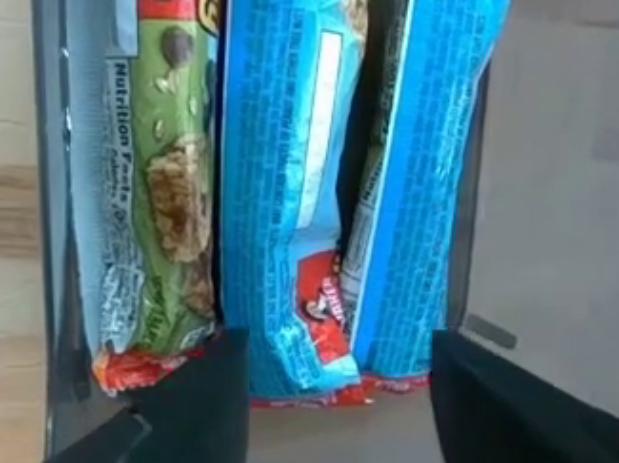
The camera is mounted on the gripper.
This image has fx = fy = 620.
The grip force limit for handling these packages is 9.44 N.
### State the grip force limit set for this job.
The grip force limit is 9.44 N.

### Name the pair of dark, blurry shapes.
Gripper fingers

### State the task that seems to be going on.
Picking or placing packaged snacks

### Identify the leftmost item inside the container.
It is a wrapped snack bar.

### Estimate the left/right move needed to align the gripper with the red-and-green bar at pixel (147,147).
left: 4.0 centimeters

